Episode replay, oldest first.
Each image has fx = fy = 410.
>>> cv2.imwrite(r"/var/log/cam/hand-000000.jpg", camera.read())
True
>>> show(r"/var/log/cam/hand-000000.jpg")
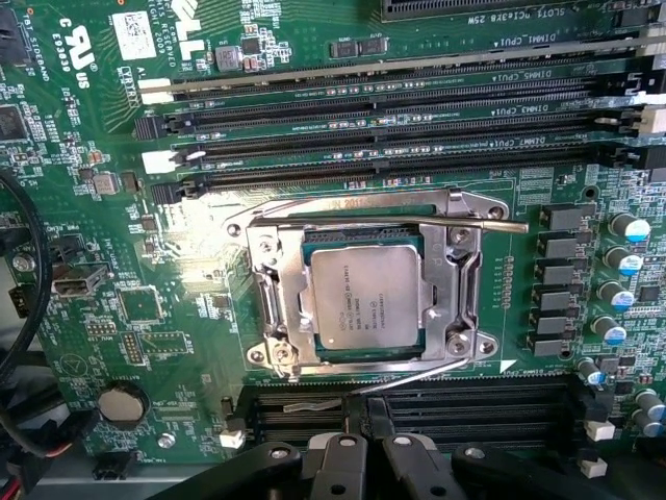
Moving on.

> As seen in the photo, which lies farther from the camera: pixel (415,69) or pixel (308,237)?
Pixel (308,237)
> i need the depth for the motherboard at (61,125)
143 millimeters
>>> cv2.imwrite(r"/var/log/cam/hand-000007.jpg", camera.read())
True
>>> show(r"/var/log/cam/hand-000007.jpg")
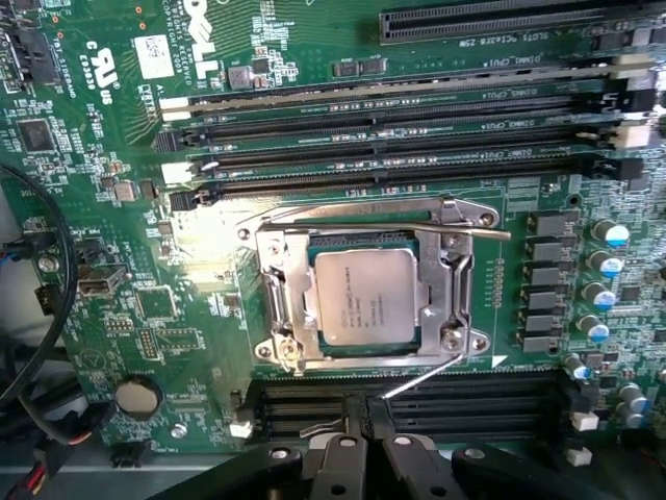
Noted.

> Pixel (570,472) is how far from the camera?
189 millimeters
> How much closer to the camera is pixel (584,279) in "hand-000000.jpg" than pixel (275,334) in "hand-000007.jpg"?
24 millimeters
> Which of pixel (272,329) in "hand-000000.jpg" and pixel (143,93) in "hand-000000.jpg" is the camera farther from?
Pixel (272,329) in "hand-000000.jpg"
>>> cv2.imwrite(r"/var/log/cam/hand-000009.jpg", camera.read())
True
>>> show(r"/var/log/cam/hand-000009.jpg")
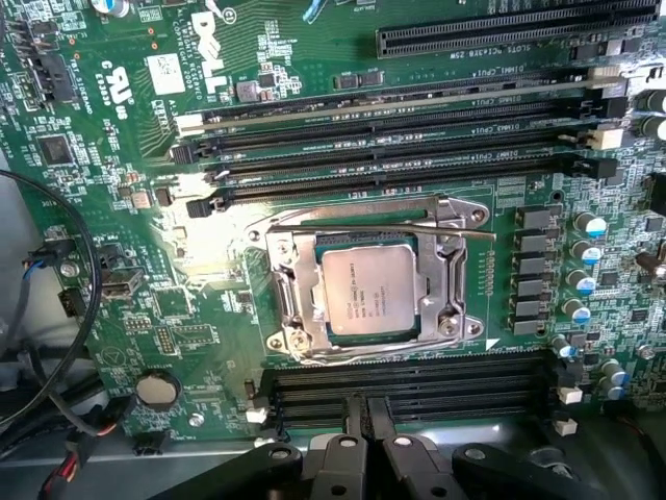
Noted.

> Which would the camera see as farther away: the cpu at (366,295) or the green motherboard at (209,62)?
The cpu
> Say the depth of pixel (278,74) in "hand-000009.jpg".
152 millimeters
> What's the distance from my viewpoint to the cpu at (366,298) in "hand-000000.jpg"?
153 millimeters
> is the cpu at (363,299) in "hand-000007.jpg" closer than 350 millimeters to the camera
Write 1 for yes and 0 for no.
1
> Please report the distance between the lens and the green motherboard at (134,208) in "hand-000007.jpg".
165 millimeters
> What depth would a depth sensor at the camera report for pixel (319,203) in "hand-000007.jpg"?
159 millimeters
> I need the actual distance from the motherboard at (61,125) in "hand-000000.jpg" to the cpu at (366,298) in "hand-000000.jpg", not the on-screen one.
125 millimeters
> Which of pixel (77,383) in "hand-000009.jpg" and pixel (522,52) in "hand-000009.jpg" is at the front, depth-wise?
Pixel (522,52) in "hand-000009.jpg"
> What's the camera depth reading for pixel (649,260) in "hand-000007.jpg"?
160 millimeters
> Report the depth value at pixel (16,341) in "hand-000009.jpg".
226 millimeters
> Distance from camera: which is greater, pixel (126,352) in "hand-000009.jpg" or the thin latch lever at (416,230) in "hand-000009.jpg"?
Pixel (126,352) in "hand-000009.jpg"
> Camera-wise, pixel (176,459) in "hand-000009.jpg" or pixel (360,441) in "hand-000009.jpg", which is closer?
Pixel (360,441) in "hand-000009.jpg"
